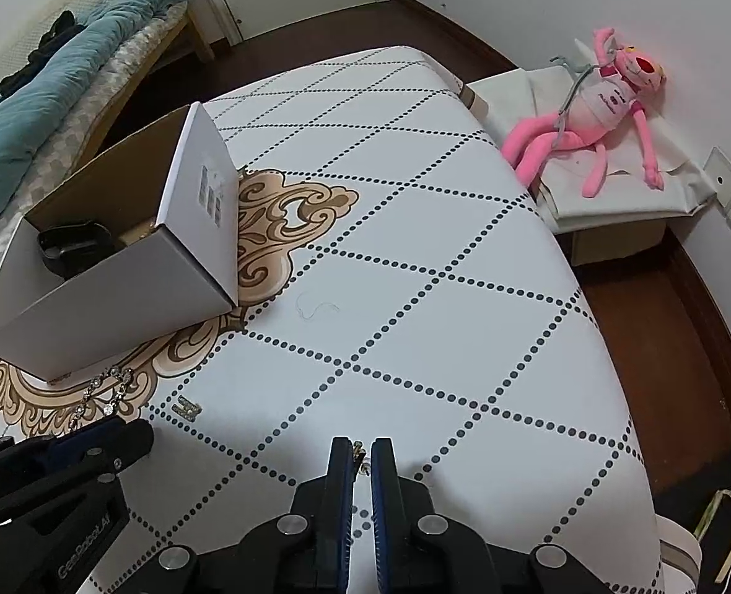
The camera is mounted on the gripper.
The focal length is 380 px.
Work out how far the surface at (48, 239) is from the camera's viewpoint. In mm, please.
224 mm
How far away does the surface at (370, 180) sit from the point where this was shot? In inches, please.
9.0 in
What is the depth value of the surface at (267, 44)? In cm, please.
163.1 cm
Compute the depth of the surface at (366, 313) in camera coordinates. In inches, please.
7.1 in
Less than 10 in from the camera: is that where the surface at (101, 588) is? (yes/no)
Yes
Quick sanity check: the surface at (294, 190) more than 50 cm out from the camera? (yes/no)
No
